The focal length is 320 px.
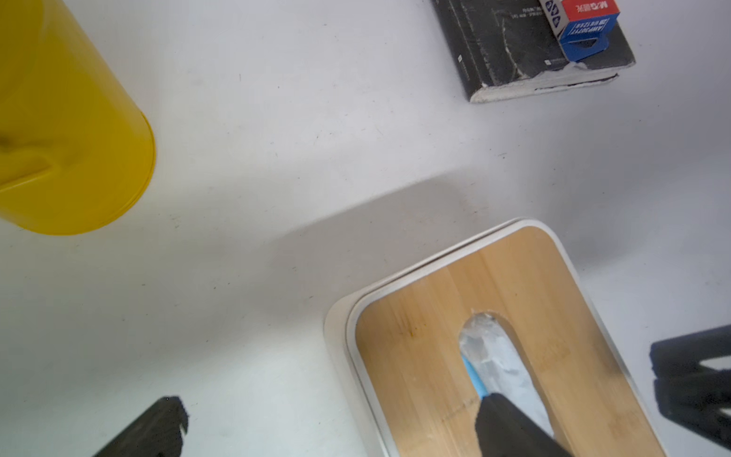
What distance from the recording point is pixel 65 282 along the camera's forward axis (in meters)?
0.16

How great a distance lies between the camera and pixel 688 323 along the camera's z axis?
0.26m

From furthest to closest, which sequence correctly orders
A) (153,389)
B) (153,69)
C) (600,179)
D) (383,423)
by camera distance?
(600,179) → (153,69) → (153,389) → (383,423)

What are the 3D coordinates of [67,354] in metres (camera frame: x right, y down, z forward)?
(-0.157, 0.062, 0.149)

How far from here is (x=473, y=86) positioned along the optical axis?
250 millimetres

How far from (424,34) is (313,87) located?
10.8cm

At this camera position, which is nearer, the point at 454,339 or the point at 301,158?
the point at 454,339

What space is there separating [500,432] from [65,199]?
19.1 cm

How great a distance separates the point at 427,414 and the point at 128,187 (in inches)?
7.29

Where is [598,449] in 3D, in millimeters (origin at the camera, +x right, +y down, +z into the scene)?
(100, 90, 148)

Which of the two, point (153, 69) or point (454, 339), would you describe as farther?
point (153, 69)

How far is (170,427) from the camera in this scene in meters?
0.08

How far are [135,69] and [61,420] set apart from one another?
196mm

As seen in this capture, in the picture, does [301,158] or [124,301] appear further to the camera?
[301,158]

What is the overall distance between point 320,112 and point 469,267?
14.2 centimetres

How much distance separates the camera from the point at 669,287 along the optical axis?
26.1 centimetres

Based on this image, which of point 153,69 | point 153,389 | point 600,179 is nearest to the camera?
point 153,389

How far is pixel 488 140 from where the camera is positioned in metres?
0.25

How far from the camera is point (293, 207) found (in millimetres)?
201

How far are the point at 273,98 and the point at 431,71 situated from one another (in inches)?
5.01

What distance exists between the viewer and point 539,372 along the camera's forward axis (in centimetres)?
15.0

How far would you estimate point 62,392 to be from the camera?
0.14 m

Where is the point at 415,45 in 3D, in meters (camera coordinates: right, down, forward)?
(0.039, -0.138, 0.260)
